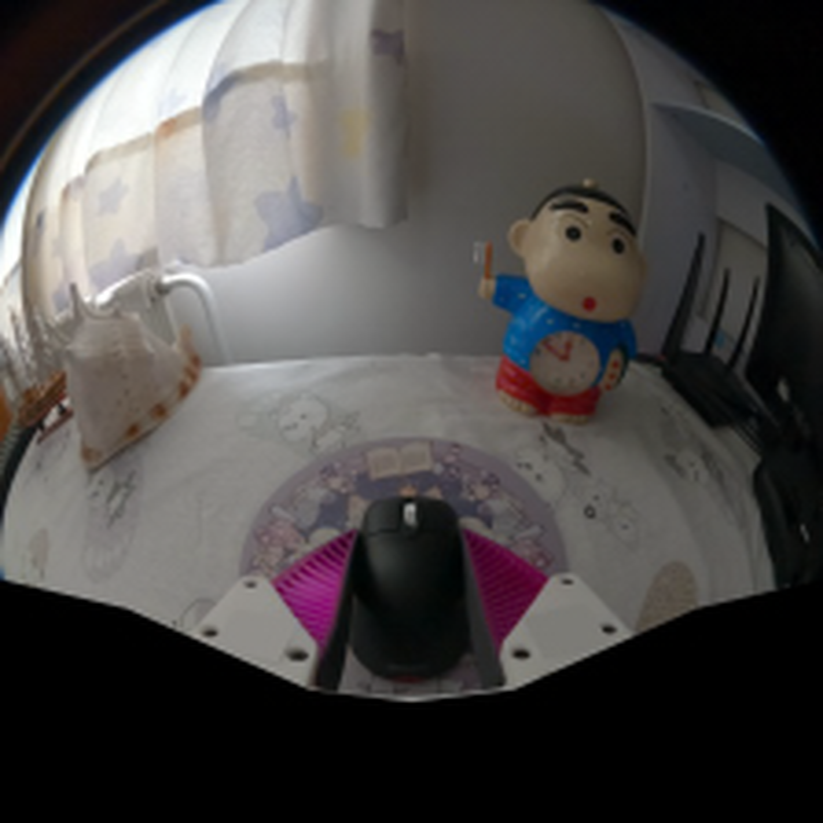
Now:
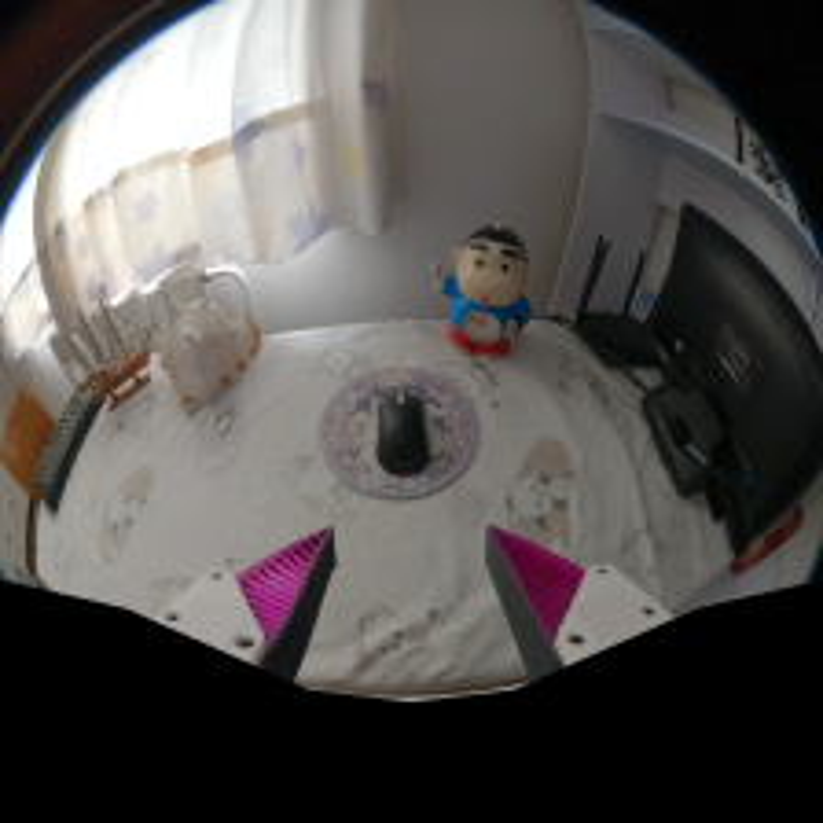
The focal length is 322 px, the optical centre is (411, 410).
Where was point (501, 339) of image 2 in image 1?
[593, 388]
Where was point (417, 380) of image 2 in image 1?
[444, 464]
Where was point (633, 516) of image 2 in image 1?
out of view
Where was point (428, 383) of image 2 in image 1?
[465, 472]
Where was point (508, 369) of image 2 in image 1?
[600, 440]
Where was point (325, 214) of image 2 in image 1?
[315, 205]
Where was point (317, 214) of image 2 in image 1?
[304, 203]
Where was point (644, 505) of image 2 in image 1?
hidden
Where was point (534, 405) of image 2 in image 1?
[647, 505]
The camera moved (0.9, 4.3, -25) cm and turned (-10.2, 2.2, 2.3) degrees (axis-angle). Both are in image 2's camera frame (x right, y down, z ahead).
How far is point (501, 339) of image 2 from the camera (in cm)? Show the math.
Same point in image 1: (593, 388)
Lens distortion: too large to triangulate
Depth by eye ~ 51.6 cm
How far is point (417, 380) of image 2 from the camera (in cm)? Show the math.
Same point in image 1: (444, 464)
Lens distortion: small
Corrected for the turn = (444, 464) rotated by (10.2, -2.2, -2.3) degrees = (432, 405)
Shift in y = 405 - 380 = 25 px
Pixels from centre = 405 - 410 = -5 px
Depth = (focal length * move down - pixels from centre * move ahead) / shift = (322 * 4.3 - (-5) * (-25)) / 25 = (1384.6 - 125) / 25 = 1259.6 / 25 = 50.4 cm
